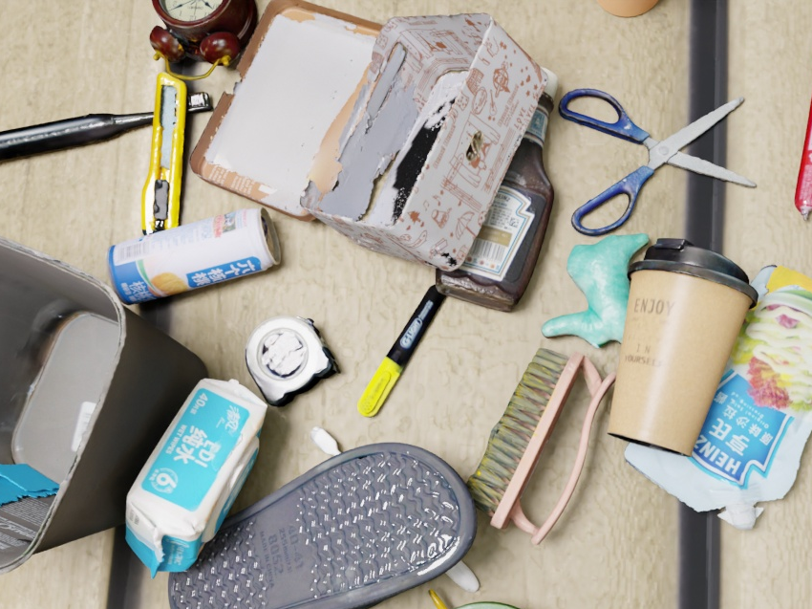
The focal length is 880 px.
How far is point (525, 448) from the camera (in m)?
0.63
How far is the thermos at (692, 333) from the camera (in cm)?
63.2
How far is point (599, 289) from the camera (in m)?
0.67
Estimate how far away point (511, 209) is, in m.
0.68
